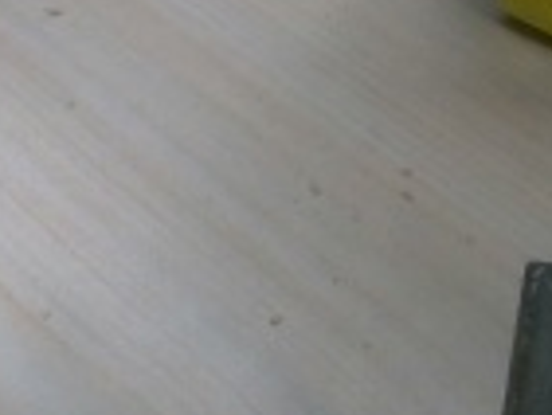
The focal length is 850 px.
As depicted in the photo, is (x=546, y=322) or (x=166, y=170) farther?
(x=166, y=170)

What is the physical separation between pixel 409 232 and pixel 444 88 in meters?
0.04

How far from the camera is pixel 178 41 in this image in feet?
0.56

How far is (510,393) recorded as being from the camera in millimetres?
103

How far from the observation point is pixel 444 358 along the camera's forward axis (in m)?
0.14

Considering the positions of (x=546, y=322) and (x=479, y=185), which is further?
(x=479, y=185)

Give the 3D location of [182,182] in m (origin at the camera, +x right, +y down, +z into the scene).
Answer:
(-0.017, -0.005, 0.154)

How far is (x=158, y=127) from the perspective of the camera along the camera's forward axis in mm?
159

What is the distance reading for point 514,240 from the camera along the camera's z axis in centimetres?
15.7

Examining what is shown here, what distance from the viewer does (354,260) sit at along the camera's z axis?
5.89 inches

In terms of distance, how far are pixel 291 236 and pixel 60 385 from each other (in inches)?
1.87

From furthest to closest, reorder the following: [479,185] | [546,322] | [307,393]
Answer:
[479,185] > [307,393] > [546,322]

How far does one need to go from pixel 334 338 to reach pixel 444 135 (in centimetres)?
4.9

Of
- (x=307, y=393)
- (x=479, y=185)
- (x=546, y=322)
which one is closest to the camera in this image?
(x=546, y=322)

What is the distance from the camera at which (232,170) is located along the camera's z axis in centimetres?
15.6

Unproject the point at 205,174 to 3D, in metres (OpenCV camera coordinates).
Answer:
(-0.013, -0.006, 0.155)

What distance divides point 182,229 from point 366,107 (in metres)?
0.04

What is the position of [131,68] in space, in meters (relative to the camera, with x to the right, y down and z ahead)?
(-0.029, -0.027, 0.166)

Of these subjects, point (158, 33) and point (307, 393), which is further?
point (158, 33)

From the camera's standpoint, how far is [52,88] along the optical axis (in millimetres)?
161

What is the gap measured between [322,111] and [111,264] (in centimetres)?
5.2

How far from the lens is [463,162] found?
16.4 centimetres
